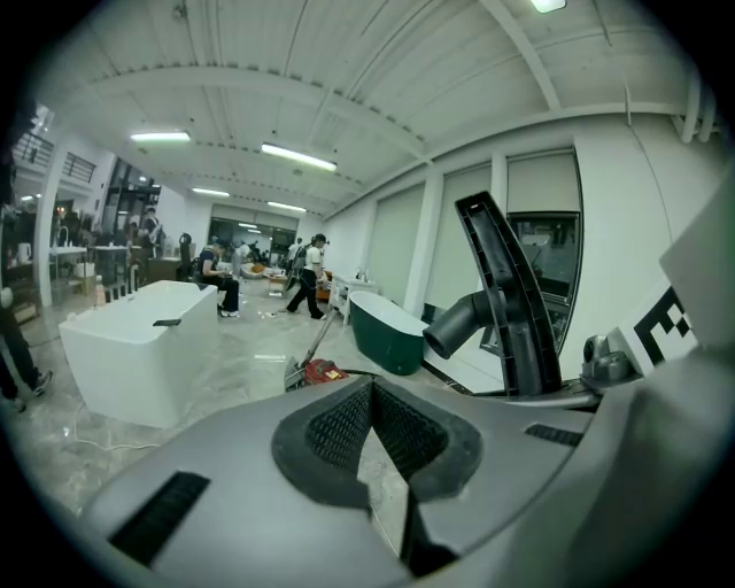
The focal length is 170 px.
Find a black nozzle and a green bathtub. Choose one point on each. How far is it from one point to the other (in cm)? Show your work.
Black nozzle: pixel (471, 312), depth ≈ 14.9 cm
Green bathtub: pixel (388, 335), depth ≈ 173.3 cm
Gap in the image plane ≈ 44.8 cm
Depth gap = 173.3 − 14.9 = 158.4 cm
Straight-line distance = √(gap in the image plane² + depth gap²) = √(44.8² + 158.4²) = 164.6 cm
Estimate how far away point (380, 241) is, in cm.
339.8
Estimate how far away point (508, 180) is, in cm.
140.7
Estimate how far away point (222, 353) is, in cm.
136.7
